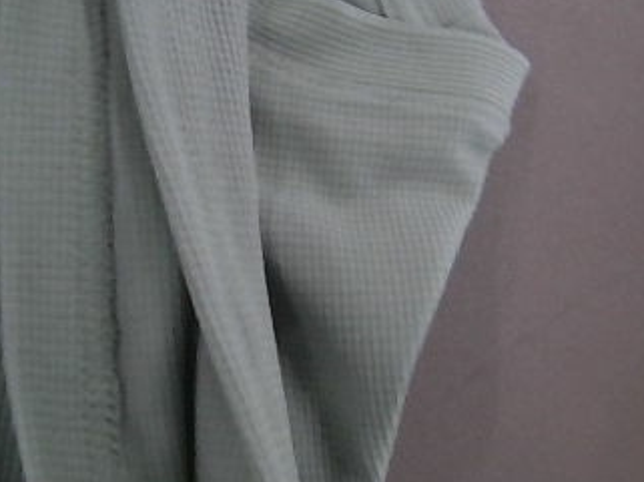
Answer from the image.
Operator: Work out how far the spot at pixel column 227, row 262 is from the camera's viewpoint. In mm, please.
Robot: 189 millimeters
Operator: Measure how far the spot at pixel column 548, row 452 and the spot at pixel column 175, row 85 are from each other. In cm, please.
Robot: 12 centimeters
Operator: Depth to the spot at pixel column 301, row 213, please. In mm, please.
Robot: 218 millimeters
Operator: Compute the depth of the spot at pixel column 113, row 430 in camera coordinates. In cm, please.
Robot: 18 centimeters
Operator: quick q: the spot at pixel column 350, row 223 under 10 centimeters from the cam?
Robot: No
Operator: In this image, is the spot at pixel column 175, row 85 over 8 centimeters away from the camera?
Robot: Yes
